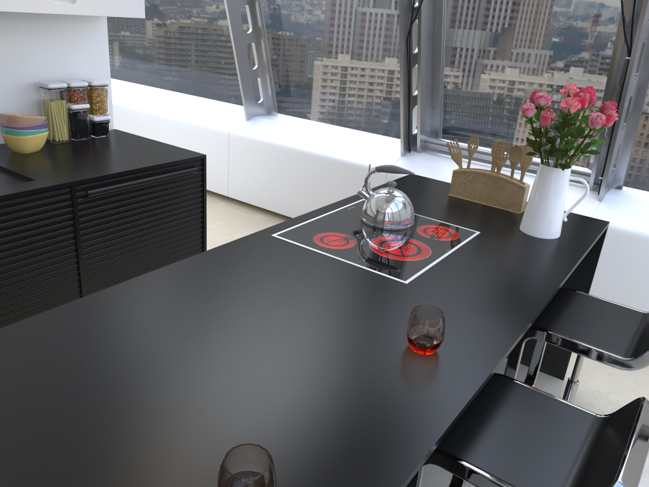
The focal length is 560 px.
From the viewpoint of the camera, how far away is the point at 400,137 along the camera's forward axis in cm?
440

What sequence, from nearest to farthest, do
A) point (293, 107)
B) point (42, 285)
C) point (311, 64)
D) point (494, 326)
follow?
point (494, 326)
point (42, 285)
point (311, 64)
point (293, 107)

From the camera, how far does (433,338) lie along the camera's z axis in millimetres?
1378

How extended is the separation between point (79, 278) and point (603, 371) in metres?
2.69

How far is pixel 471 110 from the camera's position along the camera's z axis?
3915 millimetres

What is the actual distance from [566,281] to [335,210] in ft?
3.96

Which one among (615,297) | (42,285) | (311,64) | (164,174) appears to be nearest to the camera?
(42,285)

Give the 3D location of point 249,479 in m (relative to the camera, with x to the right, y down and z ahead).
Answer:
(-0.12, 0.36, 0.87)

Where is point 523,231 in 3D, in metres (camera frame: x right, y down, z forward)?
(0.82, -0.05, 2.31)

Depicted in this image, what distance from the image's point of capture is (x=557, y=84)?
11.4 ft

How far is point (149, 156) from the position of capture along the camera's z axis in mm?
2949

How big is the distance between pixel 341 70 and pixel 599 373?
9.24ft

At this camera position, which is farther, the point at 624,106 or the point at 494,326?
the point at 624,106

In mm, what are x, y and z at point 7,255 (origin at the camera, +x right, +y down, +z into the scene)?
(-1318, 49, 2340)

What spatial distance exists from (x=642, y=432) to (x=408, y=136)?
3050 millimetres

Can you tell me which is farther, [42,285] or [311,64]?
[311,64]

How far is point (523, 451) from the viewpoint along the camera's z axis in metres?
1.28

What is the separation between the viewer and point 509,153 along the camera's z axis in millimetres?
2517

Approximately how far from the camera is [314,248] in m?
1.98

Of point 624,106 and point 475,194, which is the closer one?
point 475,194

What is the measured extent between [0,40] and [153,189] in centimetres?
107

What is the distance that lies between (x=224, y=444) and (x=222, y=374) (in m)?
0.22

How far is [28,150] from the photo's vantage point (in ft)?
9.22
